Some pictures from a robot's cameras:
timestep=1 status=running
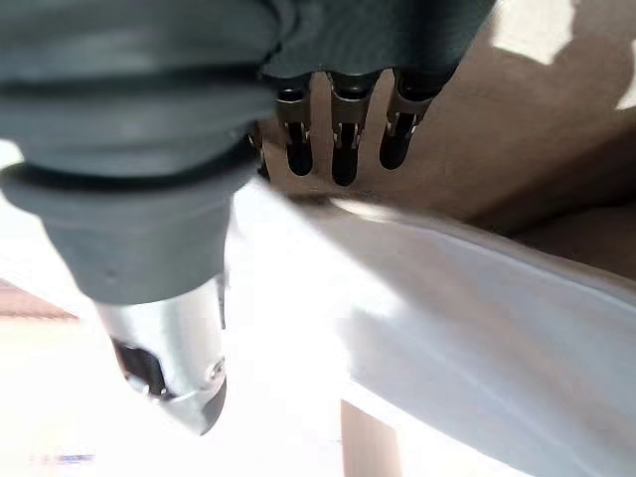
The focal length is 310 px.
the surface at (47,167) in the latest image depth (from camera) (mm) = 60
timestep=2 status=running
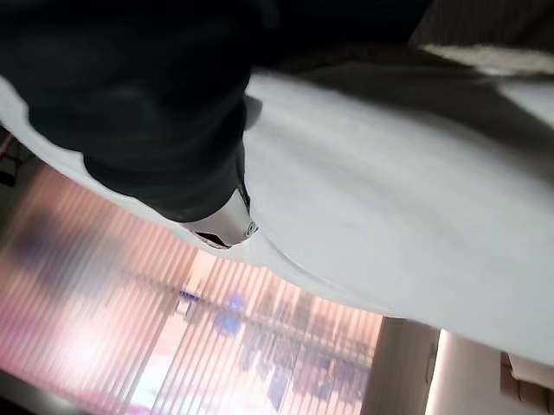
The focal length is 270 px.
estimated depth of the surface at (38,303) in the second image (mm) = 1472
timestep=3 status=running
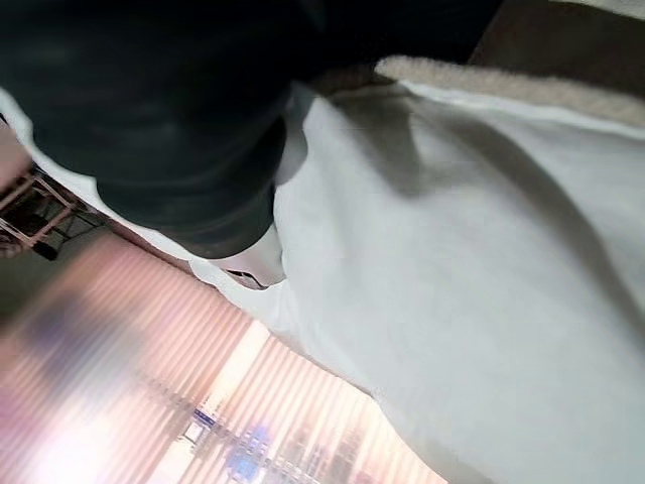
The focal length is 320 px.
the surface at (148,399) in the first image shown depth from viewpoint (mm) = 112
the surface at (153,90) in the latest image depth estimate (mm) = 63
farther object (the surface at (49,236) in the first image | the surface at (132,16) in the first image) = surface at (49,236) in the first image
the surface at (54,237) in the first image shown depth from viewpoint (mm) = 70
